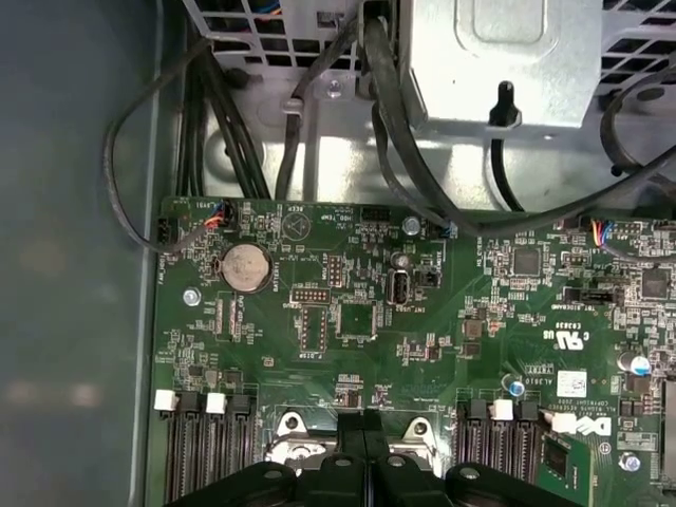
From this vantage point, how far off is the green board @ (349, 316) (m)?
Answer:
0.183
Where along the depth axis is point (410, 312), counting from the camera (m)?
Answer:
0.184
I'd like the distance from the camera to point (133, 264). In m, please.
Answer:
0.168
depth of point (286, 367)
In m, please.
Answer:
0.182
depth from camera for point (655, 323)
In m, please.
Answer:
0.184
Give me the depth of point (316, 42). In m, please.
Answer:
0.170
